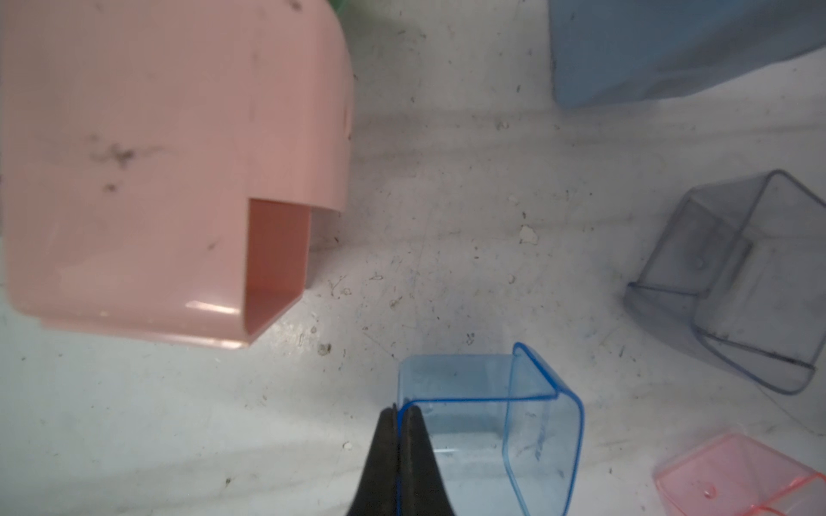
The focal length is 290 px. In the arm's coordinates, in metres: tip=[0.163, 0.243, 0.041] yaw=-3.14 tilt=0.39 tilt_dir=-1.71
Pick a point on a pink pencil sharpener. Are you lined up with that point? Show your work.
Pink pencil sharpener: at (169, 169)
Going straight down, the gripper lands at: (399, 379)
Error right in the picture: about -0.050 m
Error up in the picture: about 0.070 m
Picture right, in the arm's axes = (cos(yaw), sin(yaw)) = (cos(-3.14), sin(-3.14)) = (-1.000, -0.002)
Picture up, in the arm's axes = (-sin(yaw), cos(yaw)) = (0.002, -1.000)
Move = error right * picture right + error up * picture up = -0.050 * (-1.000, -0.002) + 0.070 * (0.002, -1.000) = (0.050, -0.070) m
Target = tip + move = (0.163, 0.243) + (0.050, -0.070) = (0.213, 0.173) m
Length of the move = sqrt(0.050^2 + (-0.070)^2) = 0.086 m
Lined up (within 0.02 m)? 0.086 >= 0.02, so no
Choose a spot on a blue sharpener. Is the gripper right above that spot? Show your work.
Blue sharpener: at (670, 44)
Going straight down, the gripper lands at: (399, 379)
Error right in the picture: about 0.061 m
Error up in the picture: about 0.101 m
Picture right, in the arm's axes = (cos(yaw), sin(yaw)) = (cos(-3.14), sin(-3.14)) = (-1.000, -0.002)
Picture up, in the arm's axes = (-sin(yaw), cos(yaw)) = (0.002, -1.000)
Move = error right * picture right + error up * picture up = 0.061 * (-1.000, -0.002) + 0.101 * (0.002, -1.000) = (-0.061, -0.101) m
Target = tip + move = (0.163, 0.243) + (-0.061, -0.101) = (0.102, 0.142) m
Length of the move = sqrt((-0.061)^2 + (-0.101)^2) = 0.118 m
Lined up (within 0.02 m)? 0.118 >= 0.02, so no
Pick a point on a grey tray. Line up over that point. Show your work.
Grey tray: at (736, 276)
Going straight down, the gripper lands at: (399, 379)
Error right in the picture: about 0.151 m
Error up in the picture: about 0.042 m
Picture right, in the arm's axes = (cos(yaw), sin(yaw)) = (cos(-3.14), sin(-3.14)) = (-1.000, -0.002)
Picture up, in the arm's axes = (-sin(yaw), cos(yaw)) = (0.002, -1.000)
Move = error right * picture right + error up * picture up = 0.151 * (-1.000, -0.002) + 0.042 * (0.002, -1.000) = (-0.151, -0.042) m
Target = tip + move = (0.163, 0.243) + (-0.151, -0.042) = (0.012, 0.201) m
Length of the move = sqrt((-0.151)^2 + (-0.042)^2) = 0.157 m
Lined up before moving (within 0.02 m)? 0.157 >= 0.02, so no
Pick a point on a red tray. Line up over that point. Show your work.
Red tray: at (742, 477)
Going straight down, the gripper lands at: (399, 379)
Error right in the picture: about 0.170 m
Error up in the picture: about -0.051 m
Picture right, in the arm's axes = (cos(yaw), sin(yaw)) = (cos(-3.14), sin(-3.14)) = (-1.000, -0.002)
Picture up, in the arm's axes = (-sin(yaw), cos(yaw)) = (0.002, -1.000)
Move = error right * picture right + error up * picture up = 0.170 * (-1.000, -0.002) + (-0.051) * (0.002, -1.000) = (-0.170, 0.051) m
Target = tip + move = (0.163, 0.243) + (-0.170, 0.051) = (-0.007, 0.294) m
Length of the move = sqrt((-0.170)^2 + 0.051^2) = 0.177 m
Lined up before moving (within 0.02 m)? 0.177 >= 0.02, so no
